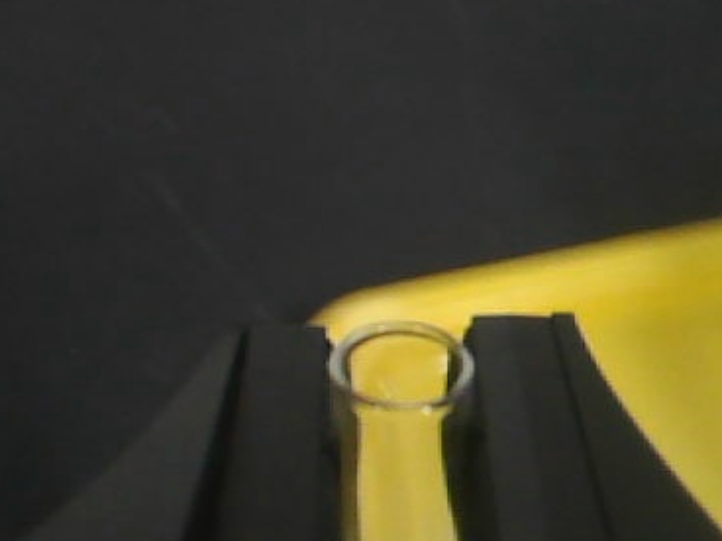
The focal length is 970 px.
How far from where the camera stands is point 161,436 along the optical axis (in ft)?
0.30

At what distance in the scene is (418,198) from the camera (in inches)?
15.16

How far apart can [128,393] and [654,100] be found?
249 millimetres

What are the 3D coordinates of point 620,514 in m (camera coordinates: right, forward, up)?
(0.021, 0.081, -0.020)

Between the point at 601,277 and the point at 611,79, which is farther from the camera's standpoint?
the point at 611,79

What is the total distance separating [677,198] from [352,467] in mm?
327

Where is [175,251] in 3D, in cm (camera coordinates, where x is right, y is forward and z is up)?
(-6.9, 36.8, 0.7)

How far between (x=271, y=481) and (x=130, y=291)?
28.2 cm

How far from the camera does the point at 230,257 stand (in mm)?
369

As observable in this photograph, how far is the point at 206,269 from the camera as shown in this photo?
1.205 ft

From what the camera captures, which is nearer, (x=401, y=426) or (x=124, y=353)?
(x=401, y=426)

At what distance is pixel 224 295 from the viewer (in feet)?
1.20

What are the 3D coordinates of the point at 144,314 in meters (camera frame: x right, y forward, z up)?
(-0.078, 0.359, -0.016)

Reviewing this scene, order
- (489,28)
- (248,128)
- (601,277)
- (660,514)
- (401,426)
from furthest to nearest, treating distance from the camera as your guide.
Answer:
(489,28), (248,128), (601,277), (401,426), (660,514)

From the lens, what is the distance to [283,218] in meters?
0.38

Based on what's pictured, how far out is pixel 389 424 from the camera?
0.11m

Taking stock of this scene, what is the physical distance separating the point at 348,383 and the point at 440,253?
271mm

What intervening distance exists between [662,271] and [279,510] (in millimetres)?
291

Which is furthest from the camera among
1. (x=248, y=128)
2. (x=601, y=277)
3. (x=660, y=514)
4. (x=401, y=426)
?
(x=248, y=128)

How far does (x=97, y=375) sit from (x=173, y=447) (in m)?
0.27

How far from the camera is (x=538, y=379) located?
0.331 ft

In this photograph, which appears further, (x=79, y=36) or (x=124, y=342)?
(x=79, y=36)

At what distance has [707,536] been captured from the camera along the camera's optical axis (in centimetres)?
7.9
